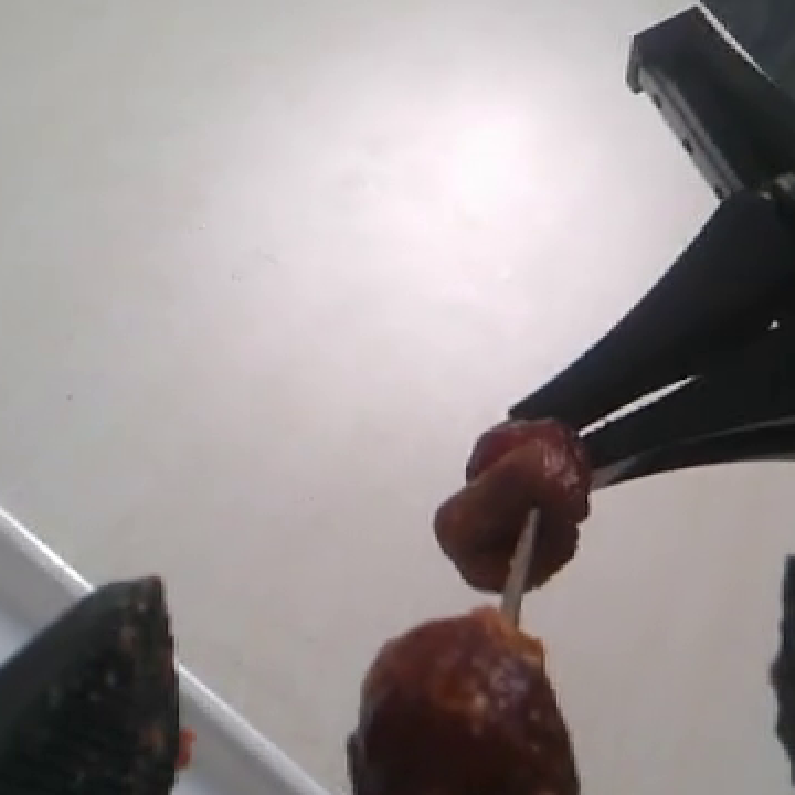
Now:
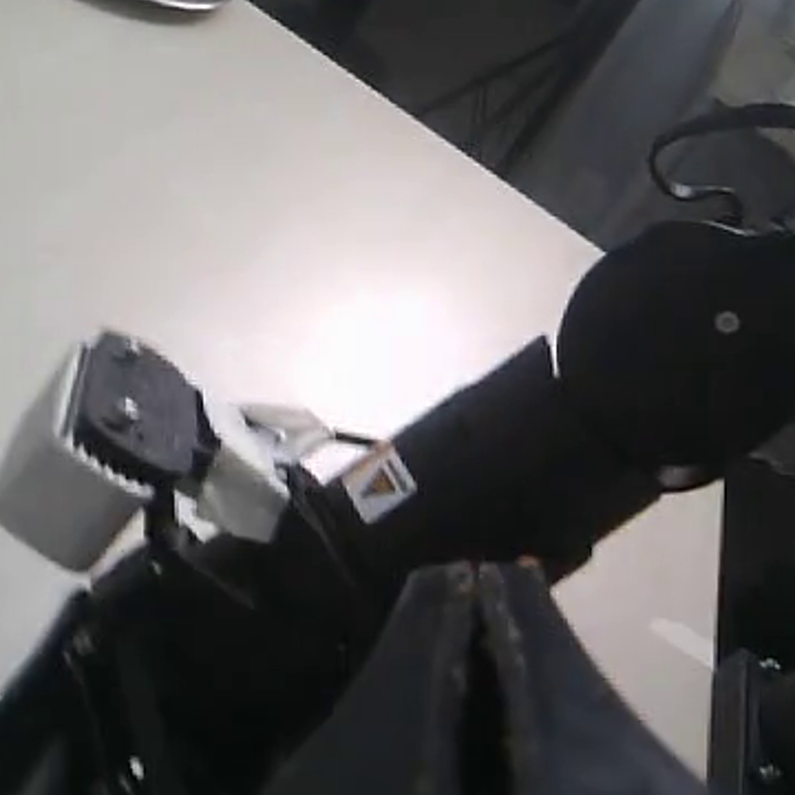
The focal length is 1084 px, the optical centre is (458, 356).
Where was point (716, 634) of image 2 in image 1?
out of view
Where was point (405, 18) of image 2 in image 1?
out of view
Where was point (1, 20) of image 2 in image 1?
out of view
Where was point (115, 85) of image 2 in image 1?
out of view
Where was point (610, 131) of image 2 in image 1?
out of view
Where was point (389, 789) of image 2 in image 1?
on the gripper
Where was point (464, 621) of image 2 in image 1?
on the gripper
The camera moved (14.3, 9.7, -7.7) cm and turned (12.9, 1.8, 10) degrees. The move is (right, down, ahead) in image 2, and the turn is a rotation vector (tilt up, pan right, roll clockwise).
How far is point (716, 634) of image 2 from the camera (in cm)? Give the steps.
Same point in image 1: out of view, so can't triangulate
Depth by eye ≈ 62.7 cm
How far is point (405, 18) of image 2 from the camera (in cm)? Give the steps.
Same point in image 1: out of view, so can't triangulate
Depth by eye ≈ 277.1 cm
